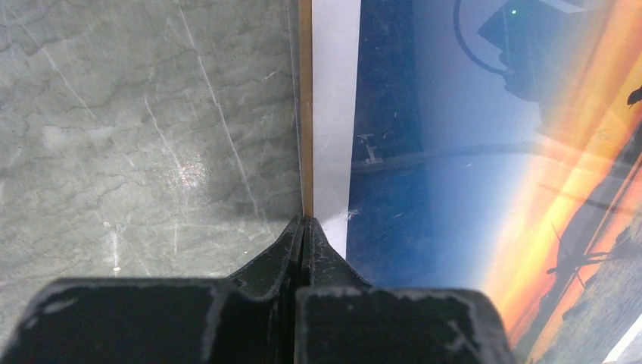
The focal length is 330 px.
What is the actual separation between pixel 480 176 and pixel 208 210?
0.132 m

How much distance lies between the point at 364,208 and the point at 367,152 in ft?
0.100

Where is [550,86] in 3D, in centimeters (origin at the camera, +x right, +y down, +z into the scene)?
(10.4, -4.4, 14.6)

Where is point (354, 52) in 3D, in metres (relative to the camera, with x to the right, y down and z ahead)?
(0.013, -0.048, 0.120)

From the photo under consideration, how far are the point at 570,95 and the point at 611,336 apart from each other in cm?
26.5

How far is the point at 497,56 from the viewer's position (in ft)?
0.436

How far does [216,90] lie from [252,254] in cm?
8.0

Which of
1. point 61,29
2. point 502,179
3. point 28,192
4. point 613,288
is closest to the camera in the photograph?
point 61,29

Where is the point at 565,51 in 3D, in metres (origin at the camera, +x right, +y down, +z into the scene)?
(0.105, -0.057, 0.139)

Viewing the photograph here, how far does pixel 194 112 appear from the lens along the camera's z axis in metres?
0.119

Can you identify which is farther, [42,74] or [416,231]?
[416,231]

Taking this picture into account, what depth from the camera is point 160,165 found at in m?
0.126

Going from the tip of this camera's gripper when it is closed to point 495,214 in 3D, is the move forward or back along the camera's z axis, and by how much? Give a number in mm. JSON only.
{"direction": "forward", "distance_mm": 31}

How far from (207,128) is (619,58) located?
0.182 m

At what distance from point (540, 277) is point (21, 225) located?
0.287 metres

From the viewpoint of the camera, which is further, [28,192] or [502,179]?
[502,179]

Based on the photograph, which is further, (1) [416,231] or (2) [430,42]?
(1) [416,231]

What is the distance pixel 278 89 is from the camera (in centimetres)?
12.1

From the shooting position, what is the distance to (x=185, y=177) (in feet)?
0.429

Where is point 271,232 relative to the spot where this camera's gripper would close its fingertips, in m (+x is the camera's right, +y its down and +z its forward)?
(-0.017, 0.005, 0.005)

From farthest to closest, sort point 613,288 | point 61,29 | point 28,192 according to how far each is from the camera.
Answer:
point 613,288 > point 28,192 > point 61,29

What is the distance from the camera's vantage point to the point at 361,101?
0.425ft

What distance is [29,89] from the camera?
104 millimetres

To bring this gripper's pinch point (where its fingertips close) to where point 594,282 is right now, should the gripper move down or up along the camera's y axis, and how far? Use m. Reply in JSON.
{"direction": "down", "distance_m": 0.055}

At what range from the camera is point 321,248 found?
101 mm

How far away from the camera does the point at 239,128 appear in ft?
0.411

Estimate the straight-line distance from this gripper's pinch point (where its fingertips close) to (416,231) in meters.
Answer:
0.062
